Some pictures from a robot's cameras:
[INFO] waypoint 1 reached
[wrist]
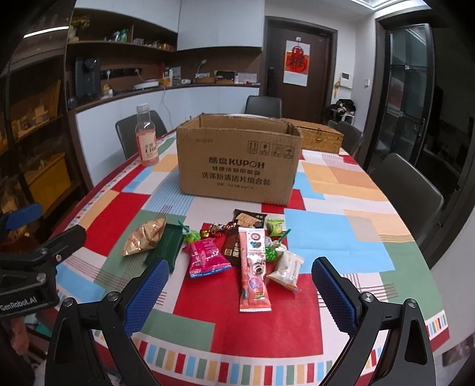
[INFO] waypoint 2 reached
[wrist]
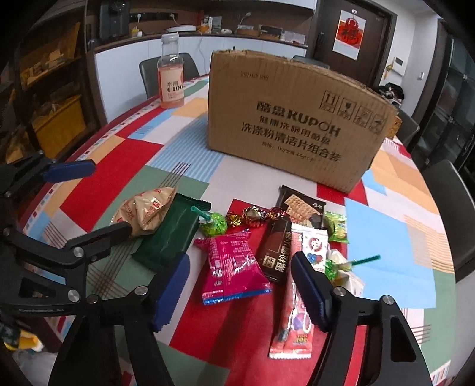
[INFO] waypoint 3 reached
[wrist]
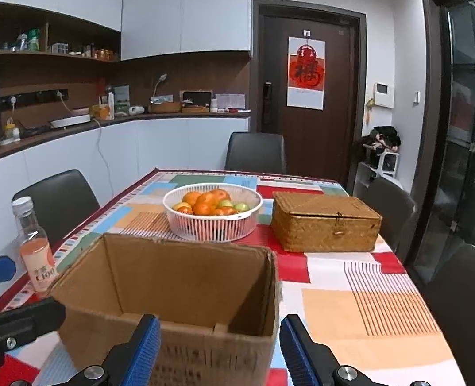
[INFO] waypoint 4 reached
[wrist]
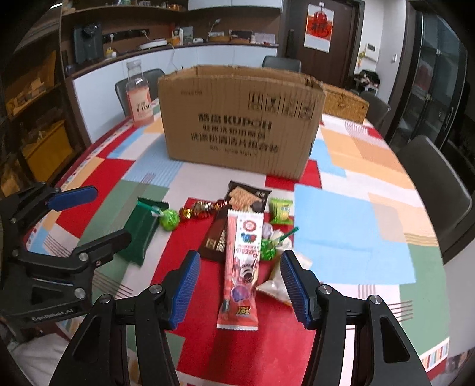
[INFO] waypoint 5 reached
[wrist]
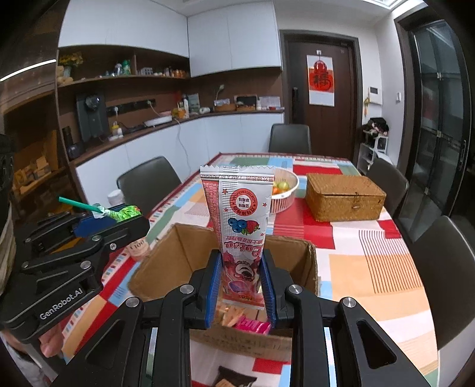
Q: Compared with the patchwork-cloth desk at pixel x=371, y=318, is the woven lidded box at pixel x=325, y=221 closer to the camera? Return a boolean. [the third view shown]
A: False
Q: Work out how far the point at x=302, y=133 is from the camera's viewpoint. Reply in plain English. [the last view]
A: It's about 152.7cm away.
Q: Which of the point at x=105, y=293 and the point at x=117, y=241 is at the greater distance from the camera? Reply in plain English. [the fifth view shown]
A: The point at x=105, y=293, by depth.
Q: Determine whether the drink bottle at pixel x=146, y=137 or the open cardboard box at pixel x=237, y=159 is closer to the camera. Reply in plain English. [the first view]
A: The open cardboard box is closest.
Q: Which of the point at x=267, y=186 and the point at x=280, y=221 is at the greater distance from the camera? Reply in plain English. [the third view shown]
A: The point at x=267, y=186 is farther.
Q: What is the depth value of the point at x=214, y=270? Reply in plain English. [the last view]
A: Its depth is about 9.8cm.
